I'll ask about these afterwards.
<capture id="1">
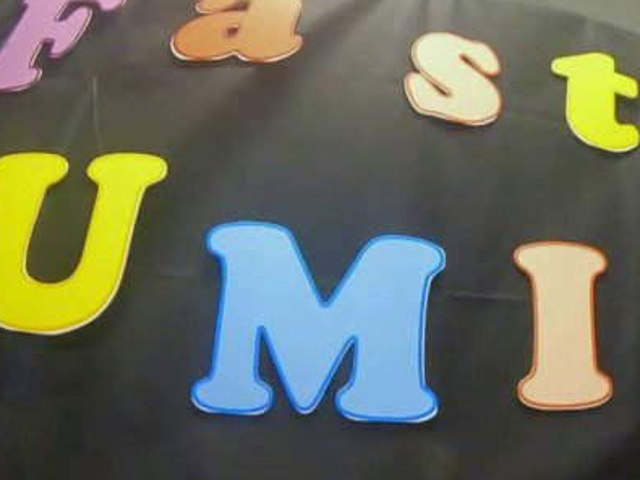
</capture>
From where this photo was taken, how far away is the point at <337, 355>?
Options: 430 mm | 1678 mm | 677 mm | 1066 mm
677 mm

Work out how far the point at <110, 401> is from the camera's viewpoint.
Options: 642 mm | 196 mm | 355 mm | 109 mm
642 mm

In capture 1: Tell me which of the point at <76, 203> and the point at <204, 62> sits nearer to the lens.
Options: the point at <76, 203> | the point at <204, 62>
the point at <76, 203>

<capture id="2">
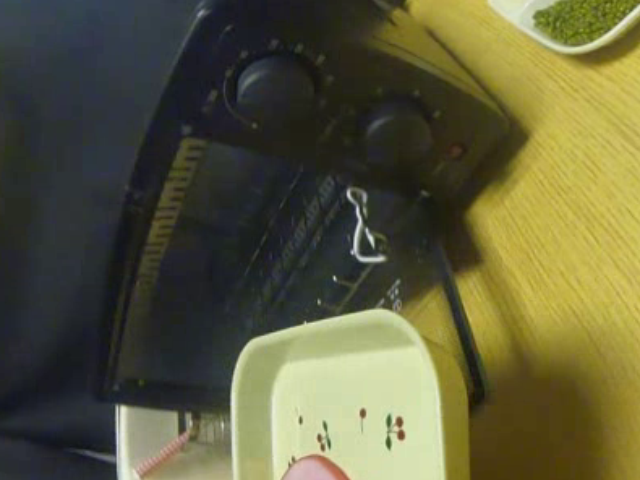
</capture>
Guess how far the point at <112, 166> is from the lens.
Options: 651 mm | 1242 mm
651 mm

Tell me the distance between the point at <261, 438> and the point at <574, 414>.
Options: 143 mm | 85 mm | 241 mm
143 mm

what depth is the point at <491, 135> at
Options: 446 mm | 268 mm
268 mm

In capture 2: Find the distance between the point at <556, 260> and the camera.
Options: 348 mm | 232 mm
232 mm

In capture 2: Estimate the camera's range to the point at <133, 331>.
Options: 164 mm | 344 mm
344 mm

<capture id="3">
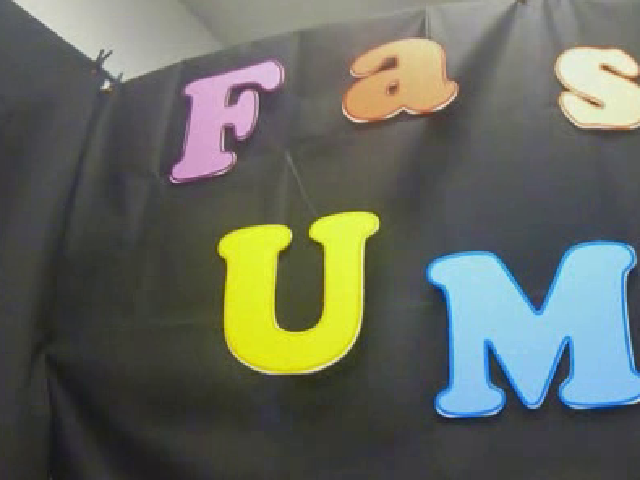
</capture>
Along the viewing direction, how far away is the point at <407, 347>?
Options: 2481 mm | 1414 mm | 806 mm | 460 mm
806 mm

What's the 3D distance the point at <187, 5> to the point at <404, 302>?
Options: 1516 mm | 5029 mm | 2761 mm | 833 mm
2761 mm

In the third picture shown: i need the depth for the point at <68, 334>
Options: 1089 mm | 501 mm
1089 mm

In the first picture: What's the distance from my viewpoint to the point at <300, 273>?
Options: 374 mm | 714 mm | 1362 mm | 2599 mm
714 mm

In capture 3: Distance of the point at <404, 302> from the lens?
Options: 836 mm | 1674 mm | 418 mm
836 mm

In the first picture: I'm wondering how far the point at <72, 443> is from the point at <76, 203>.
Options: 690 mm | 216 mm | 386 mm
386 mm

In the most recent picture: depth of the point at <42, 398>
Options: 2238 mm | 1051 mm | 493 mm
1051 mm

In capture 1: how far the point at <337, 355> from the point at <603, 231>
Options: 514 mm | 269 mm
514 mm

